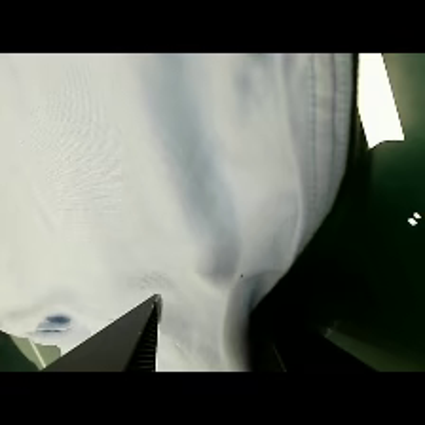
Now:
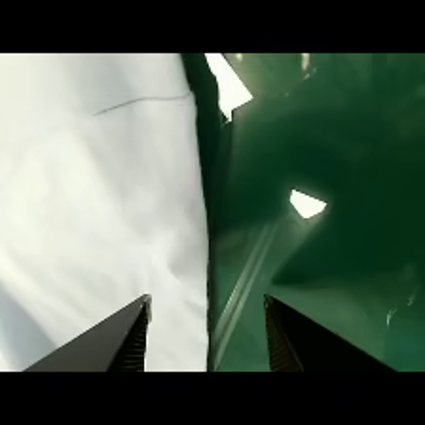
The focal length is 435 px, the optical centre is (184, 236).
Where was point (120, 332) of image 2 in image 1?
on the gripper
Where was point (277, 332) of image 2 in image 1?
on the gripper
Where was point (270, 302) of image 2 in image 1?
on the gripper
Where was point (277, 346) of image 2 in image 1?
on the gripper
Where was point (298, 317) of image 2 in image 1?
on the gripper
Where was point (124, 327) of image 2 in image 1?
on the gripper
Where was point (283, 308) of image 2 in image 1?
on the gripper
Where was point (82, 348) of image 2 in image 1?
on the gripper
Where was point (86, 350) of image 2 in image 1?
on the gripper
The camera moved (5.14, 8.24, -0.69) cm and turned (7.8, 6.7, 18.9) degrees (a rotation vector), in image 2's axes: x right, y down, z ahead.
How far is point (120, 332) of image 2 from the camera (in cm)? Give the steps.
Same point in image 1: it moves with the camera, so can't triangulate
Depth ≈ 12.9 cm
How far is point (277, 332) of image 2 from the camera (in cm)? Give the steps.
Same point in image 1: it moves with the camera, so can't triangulate
Depth ≈ 14.3 cm
